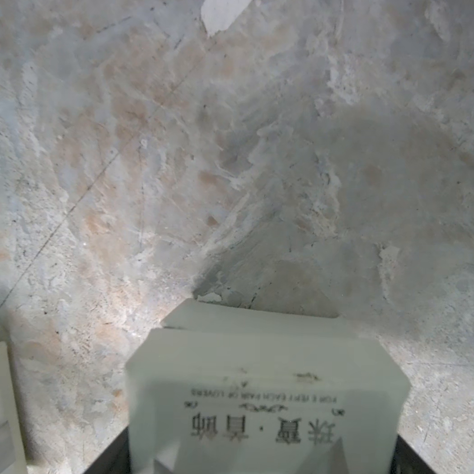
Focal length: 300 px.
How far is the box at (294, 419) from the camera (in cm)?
8.1
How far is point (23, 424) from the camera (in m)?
0.162
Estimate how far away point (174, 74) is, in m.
0.132
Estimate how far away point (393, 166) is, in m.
0.131
